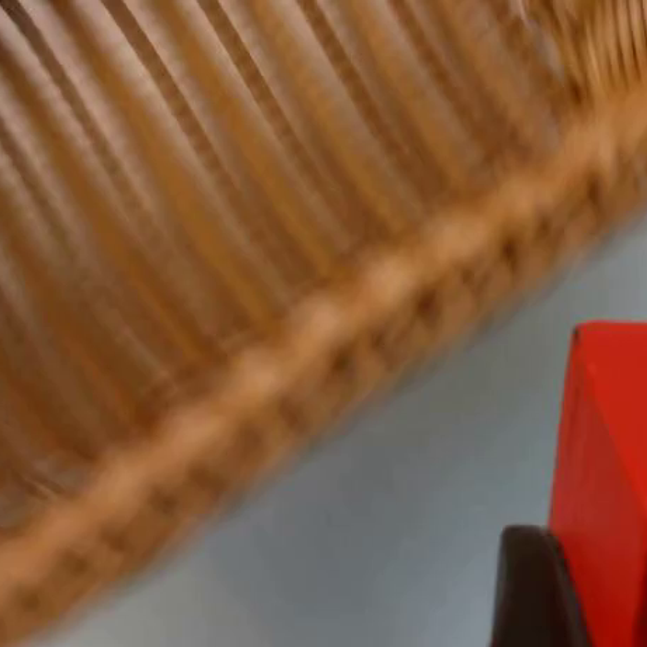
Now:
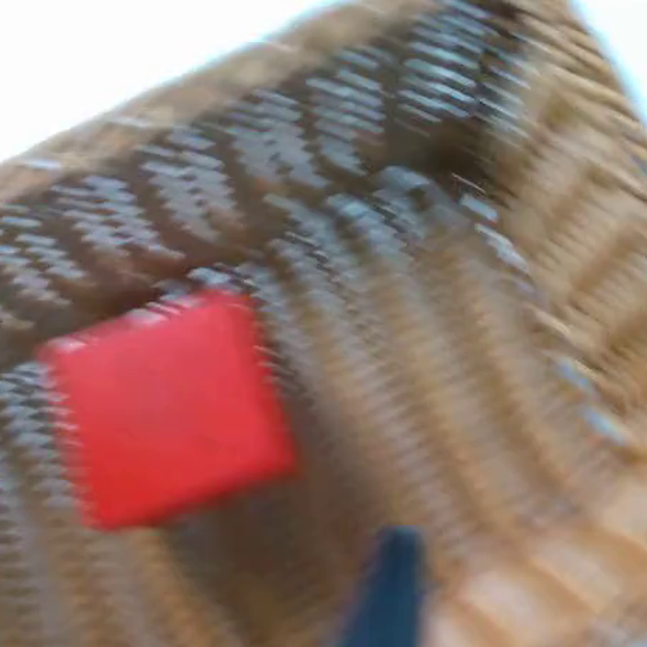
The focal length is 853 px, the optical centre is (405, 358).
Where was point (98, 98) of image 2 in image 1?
out of view
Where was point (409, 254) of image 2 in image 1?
out of view
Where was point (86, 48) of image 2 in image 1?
out of view
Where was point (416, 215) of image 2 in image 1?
out of view
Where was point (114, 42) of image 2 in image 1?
out of view
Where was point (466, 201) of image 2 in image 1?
out of view
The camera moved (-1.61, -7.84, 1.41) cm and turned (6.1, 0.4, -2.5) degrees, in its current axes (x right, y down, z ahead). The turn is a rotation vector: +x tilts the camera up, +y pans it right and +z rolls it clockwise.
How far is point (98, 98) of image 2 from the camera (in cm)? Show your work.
Same point in image 1: out of view, so can't triangulate
Estimated depth ≈ 34.2 cm
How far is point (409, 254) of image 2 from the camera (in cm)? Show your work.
Same point in image 1: out of view, so can't triangulate
Estimated depth ≈ 34.2 cm
